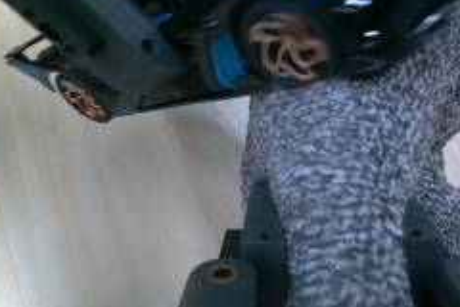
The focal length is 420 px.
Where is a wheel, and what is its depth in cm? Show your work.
Location: (282, 35)
Edge pixels: (238, 42), (330, 42)
Size in the image = 330 - 238 = 92 px
True size ≈ 2.1 cm
Depth = focal length · true size / size in the image = 420 · 2.1 / 92 = 9.6 cm
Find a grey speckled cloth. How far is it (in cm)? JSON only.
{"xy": [347, 139], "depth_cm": 8.0}
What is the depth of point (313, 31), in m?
0.087
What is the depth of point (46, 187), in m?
0.192
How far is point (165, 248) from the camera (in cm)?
17.8
